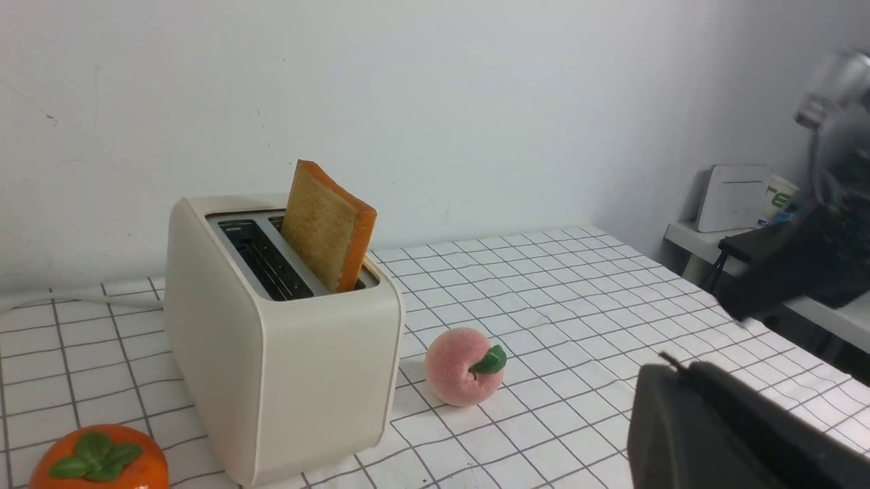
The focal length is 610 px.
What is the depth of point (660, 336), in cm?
82.4
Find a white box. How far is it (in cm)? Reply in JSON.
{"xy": [730, 196], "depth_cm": 132.0}
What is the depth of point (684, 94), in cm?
110.4
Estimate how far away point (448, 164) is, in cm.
88.8
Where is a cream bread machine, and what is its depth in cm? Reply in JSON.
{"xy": [285, 367], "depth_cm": 41.7}
